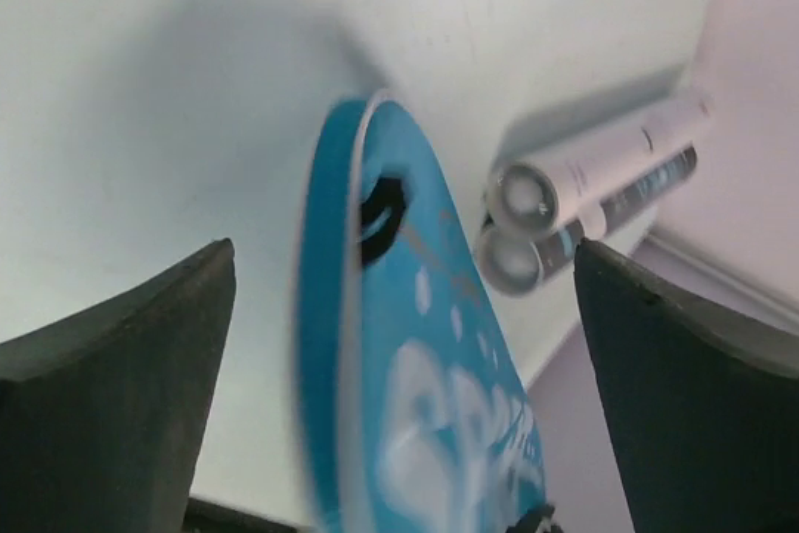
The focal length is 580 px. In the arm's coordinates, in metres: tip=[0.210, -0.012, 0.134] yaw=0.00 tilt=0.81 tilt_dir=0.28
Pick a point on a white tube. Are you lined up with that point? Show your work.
White tube: at (535, 194)
Going straight down, the gripper lands at: (167, 86)
Error right in the picture ≈ 0.235 m
Error up in the picture ≈ -0.175 m
Picture right, in the arm's axes = (cos(yaw), sin(yaw)) = (cos(0.00), sin(0.00)) = (1.000, 0.000)
Picture up, in the arm's axes = (-sin(yaw), cos(yaw)) = (0.000, 1.000)
Move = error right * picture right + error up * picture up = 0.235 * (1.000, 0.000) + (-0.175) * (0.000, 1.000) = (0.235, -0.175) m
New position = tip + move = (0.210, -0.012) + (0.235, -0.175) = (0.445, -0.187) m
Length of the move = sqrt(0.235^2 + (-0.175)^2) = 0.293 m
Lined up (within 0.02 m)? 0.293 >= 0.02, so no
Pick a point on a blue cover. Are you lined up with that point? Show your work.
Blue cover: at (424, 442)
Going straight down, the gripper lands at: (167, 86)
Error right in the picture ≈ 0.004 m
Error up in the picture ≈ -0.099 m
Picture right, in the arm's axes = (cos(yaw), sin(yaw)) = (cos(0.00), sin(0.00)) = (1.000, 0.000)
Picture up, in the arm's axes = (-sin(yaw), cos(yaw)) = (0.000, 1.000)
Move = error right * picture right + error up * picture up = 0.004 * (1.000, 0.000) + (-0.099) * (0.000, 1.000) = (0.004, -0.099) m
New position = tip + move = (0.210, -0.012) + (0.004, -0.099) = (0.214, -0.111) m
Length of the move = sqrt(0.004^2 + (-0.099)^2) = 0.099 m
Lined up (within 0.02 m)? 0.099 >= 0.02, so no
